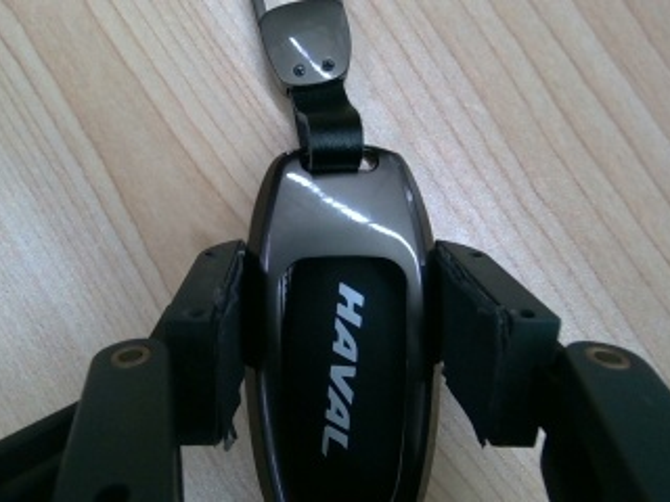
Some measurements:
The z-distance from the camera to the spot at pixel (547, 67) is 11.7 cm.
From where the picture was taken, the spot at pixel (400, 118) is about 11.4 cm away.
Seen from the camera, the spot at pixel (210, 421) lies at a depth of 7.1 cm.
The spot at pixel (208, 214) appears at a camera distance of 10.9 cm.
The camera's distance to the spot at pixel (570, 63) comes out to 11.8 cm.
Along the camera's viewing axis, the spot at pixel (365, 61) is 11.4 cm out.
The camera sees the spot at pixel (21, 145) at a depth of 10.7 cm.
